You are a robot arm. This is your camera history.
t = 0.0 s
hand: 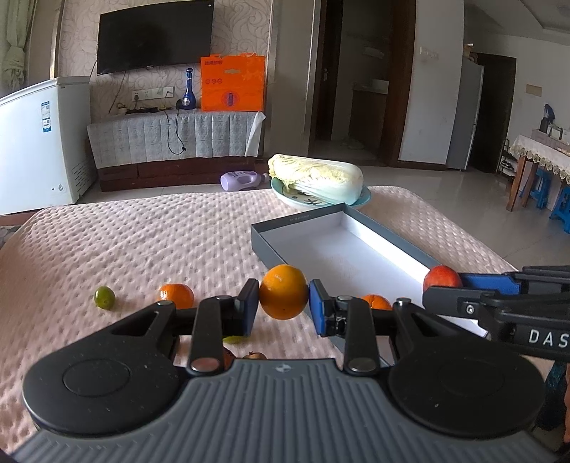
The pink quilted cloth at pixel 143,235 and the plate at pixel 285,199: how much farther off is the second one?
0.092 m.
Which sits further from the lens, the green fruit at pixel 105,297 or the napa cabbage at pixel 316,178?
The napa cabbage.
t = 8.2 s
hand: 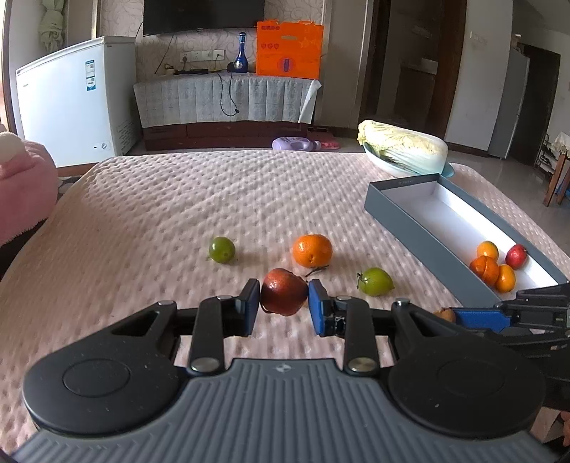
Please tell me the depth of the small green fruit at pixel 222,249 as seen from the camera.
0.262 m.
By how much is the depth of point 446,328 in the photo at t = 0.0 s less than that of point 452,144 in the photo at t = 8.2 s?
2.319 m.
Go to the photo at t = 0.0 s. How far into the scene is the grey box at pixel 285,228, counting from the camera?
0.392 m.
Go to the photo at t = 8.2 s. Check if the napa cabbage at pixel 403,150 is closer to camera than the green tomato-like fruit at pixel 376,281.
Nope.
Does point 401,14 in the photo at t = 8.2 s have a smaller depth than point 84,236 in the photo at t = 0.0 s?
Nope.
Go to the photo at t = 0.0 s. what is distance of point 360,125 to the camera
3.317 m.
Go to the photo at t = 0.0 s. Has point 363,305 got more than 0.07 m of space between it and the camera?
Yep.
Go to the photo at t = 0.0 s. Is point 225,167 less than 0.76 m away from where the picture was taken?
Nope.
